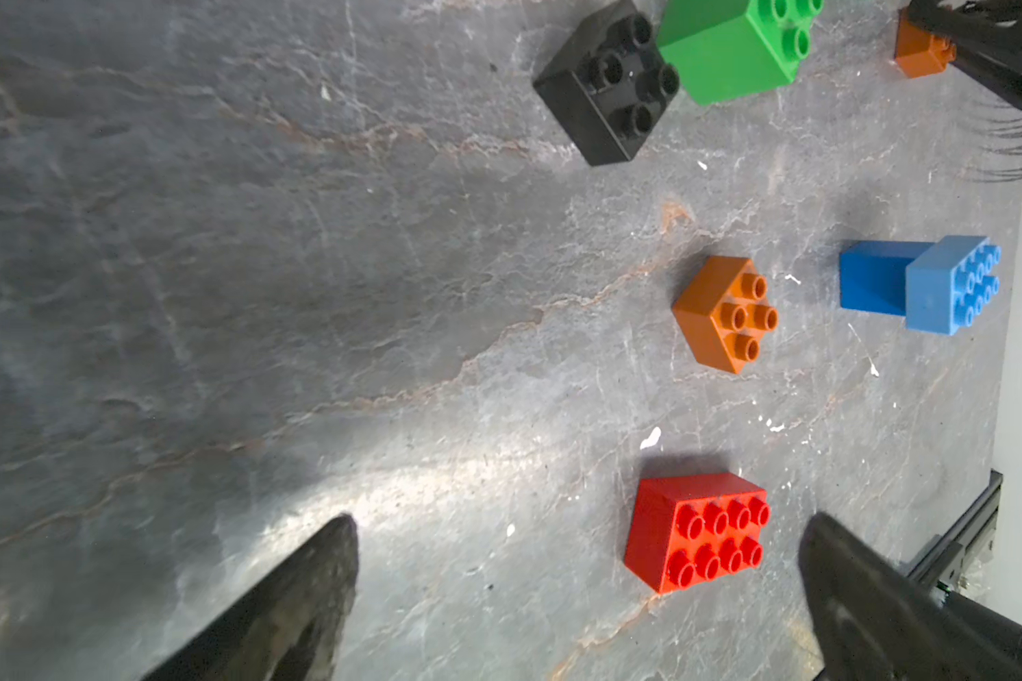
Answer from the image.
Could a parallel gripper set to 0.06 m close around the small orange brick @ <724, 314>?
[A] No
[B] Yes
B
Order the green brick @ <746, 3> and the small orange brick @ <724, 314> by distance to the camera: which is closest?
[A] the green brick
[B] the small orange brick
A
